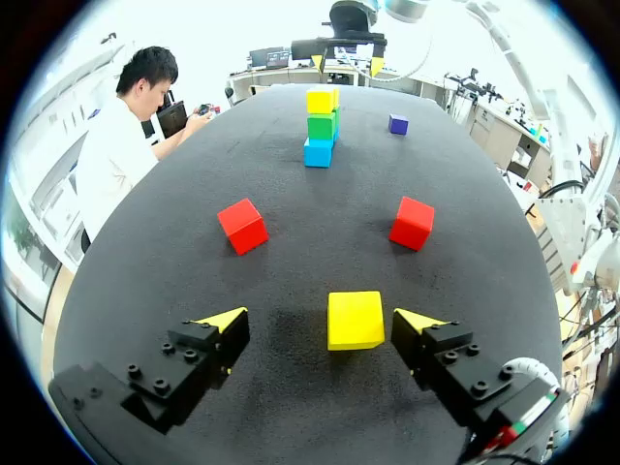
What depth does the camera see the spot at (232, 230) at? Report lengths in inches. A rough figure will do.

6 inches, roughly.

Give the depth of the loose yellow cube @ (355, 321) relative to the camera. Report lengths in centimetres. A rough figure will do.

Looks like 10 centimetres.

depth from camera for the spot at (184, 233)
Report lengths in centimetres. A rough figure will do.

Its depth is about 18 centimetres.

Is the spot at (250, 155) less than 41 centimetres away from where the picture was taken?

yes

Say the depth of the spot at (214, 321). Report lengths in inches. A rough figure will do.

3 inches or so.

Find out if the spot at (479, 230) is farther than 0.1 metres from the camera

yes

